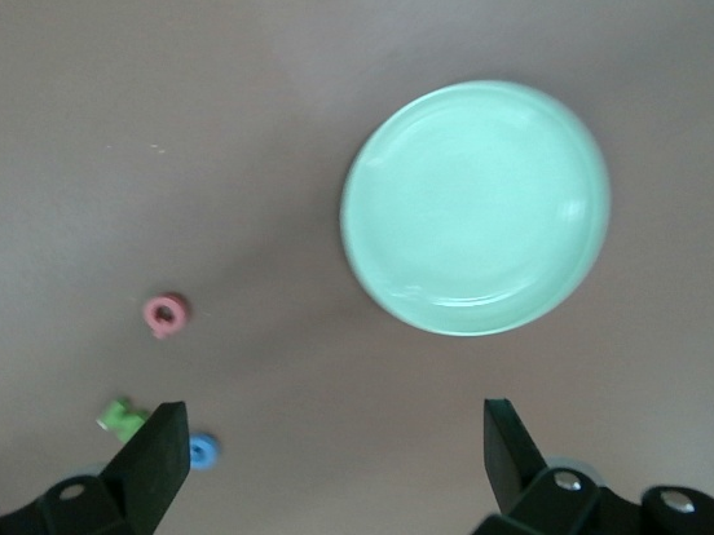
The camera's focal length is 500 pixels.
To aim at the blue letter seen at <202, 450>, where should the TCP go, across and up or down?
a: left by 139 mm / down by 178 mm
b: right by 139 mm / down by 178 mm
c: right by 139 mm / up by 178 mm
d: left by 139 mm / up by 178 mm
a: left by 139 mm / down by 178 mm
What translation, sideways and vertical only, points the jaws at the mint green plate seen at <476, 207>?
a: left by 99 mm / down by 48 mm
b: left by 99 mm / up by 48 mm
c: right by 99 mm / down by 48 mm
d: right by 99 mm / up by 48 mm
d: right by 99 mm / up by 48 mm
Tell me the sideways distance I'd have to cover to line up with the pink letter seen at <166, 314>.
a: right by 160 mm
b: left by 160 mm
b: left by 160 mm
